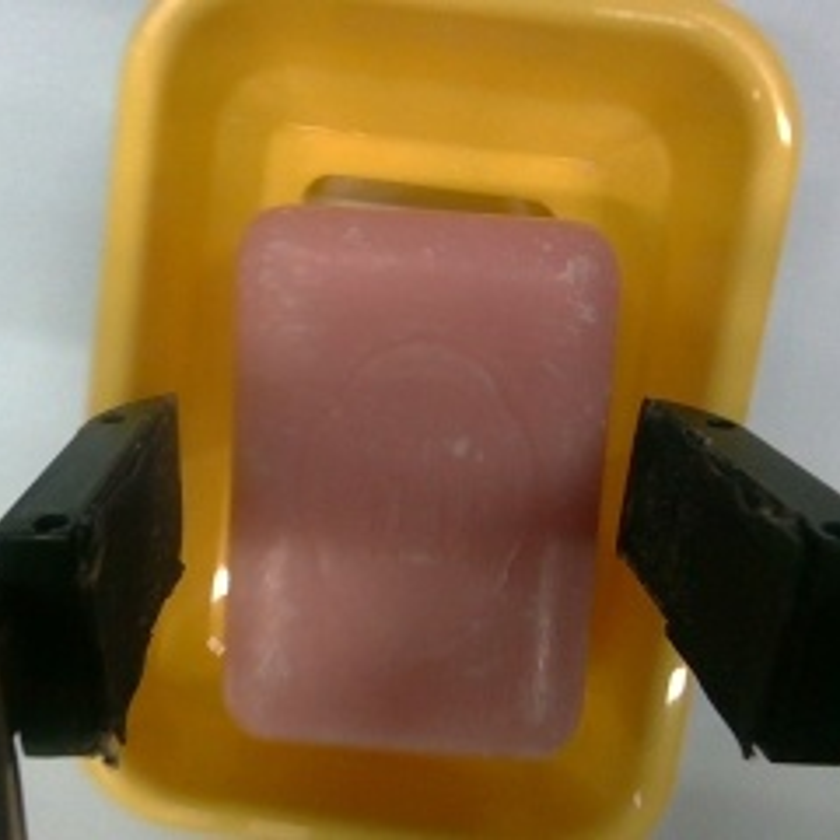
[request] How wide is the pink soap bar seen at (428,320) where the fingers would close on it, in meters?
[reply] Just about 0.048 m.
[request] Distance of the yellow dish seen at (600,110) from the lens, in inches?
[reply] 4.5 in from the camera.
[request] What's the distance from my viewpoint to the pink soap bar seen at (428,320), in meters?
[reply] Its depth is about 0.099 m.
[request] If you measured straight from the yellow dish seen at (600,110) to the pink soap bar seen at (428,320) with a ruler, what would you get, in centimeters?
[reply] 4.7 cm
